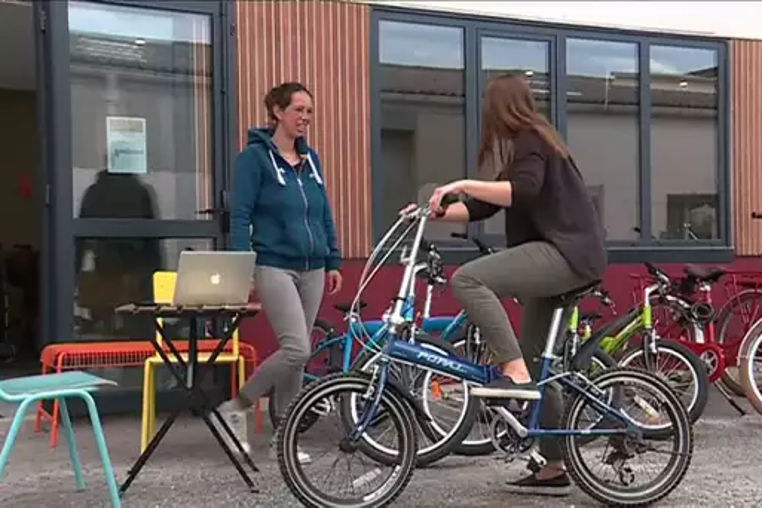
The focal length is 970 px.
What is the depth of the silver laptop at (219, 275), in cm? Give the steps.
Edge pixels: (176, 278), (253, 278)
Actual span ≈ 31.9 cm
Apparent span = 253 − 176 = 77 px
Distance from the camera = focal length × actual span / apparent span = 970 × 31.9 / 77 = 401.9 cm
